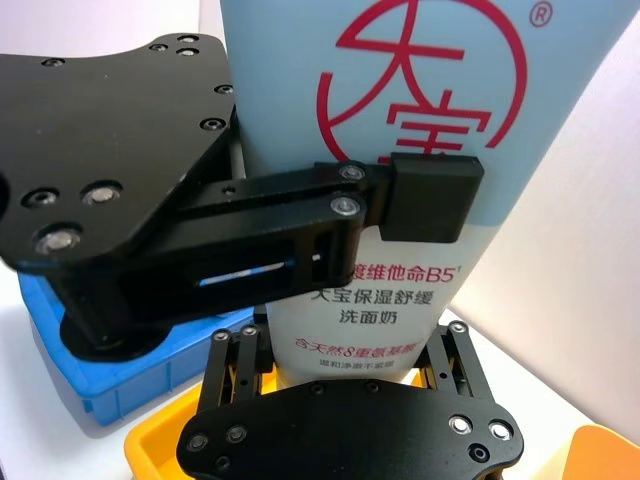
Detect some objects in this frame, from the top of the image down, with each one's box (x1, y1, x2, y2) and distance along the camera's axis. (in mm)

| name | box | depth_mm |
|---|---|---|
| blue plastic box | [19, 275, 253, 426] | 299 |
| orange plastic object | [125, 370, 276, 480] | 290 |
| yellow plastic tray | [125, 370, 640, 480] | 325 |
| orange plastic object | [562, 425, 640, 480] | 325 |

